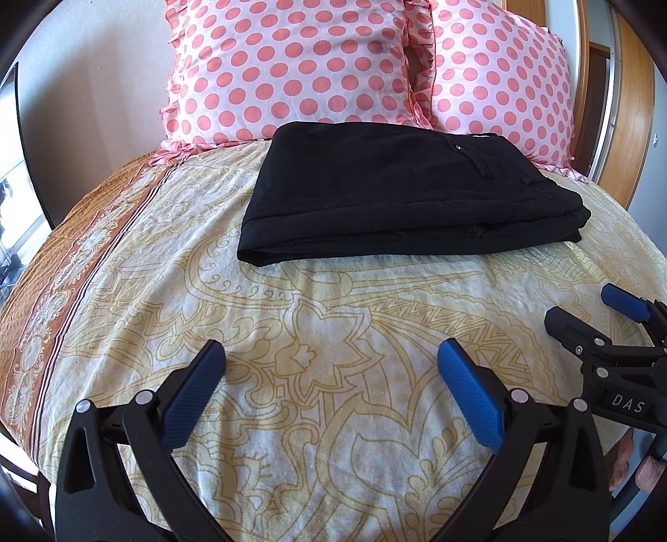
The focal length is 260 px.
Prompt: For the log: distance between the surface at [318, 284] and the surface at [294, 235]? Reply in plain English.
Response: Around 3 centimetres.

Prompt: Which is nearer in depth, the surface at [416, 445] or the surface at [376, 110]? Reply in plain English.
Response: The surface at [416, 445], it seems.

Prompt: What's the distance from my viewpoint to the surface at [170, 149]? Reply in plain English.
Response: 39 centimetres or so.

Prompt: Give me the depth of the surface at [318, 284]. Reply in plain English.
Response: The depth is 15 centimetres.

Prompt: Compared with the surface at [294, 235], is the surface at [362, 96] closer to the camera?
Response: No

